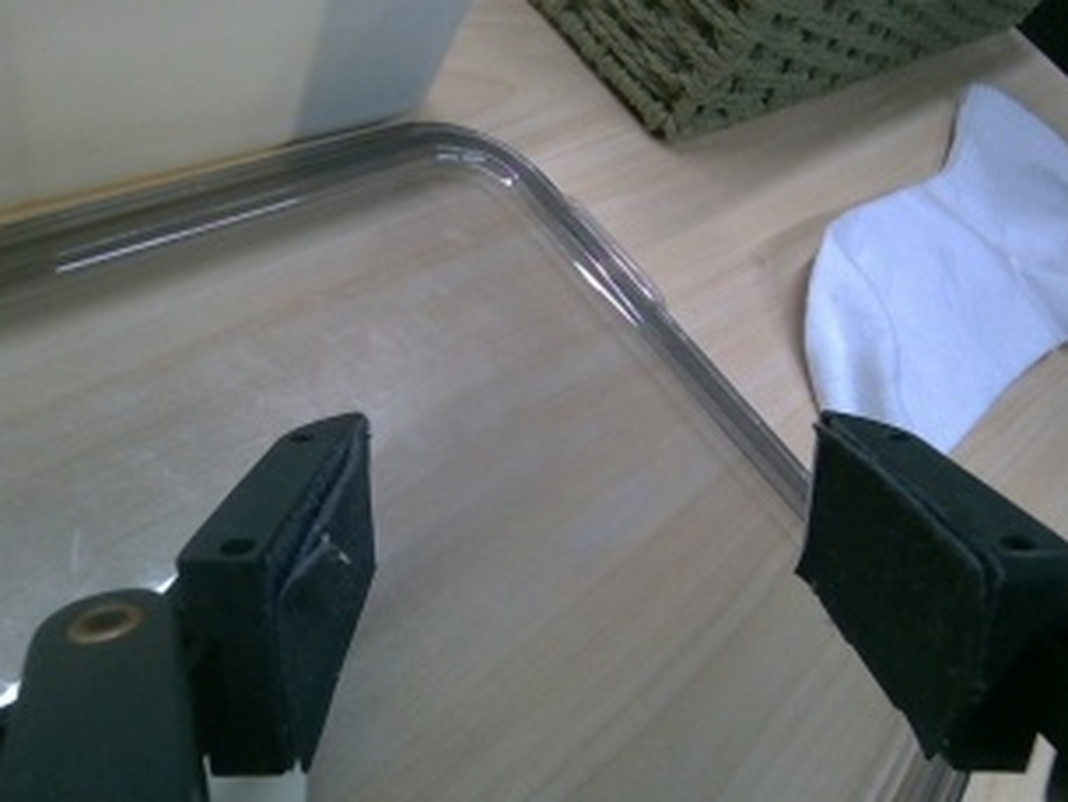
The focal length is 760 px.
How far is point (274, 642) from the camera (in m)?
0.07
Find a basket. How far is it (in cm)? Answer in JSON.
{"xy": [705, 57], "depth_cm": 22.5}
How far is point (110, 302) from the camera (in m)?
0.14
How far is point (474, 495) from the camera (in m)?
0.16
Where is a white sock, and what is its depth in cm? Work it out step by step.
Location: (947, 295)
Opposite edges: (873, 204), (1027, 362)
Apparent size = √((1027 - 873)² + (362 - 204)²) = 221 px
True size ≈ 8.0 cm
Depth = focal length × true size / apparent size = 760 × 8.0 / 221 = 27.5 cm
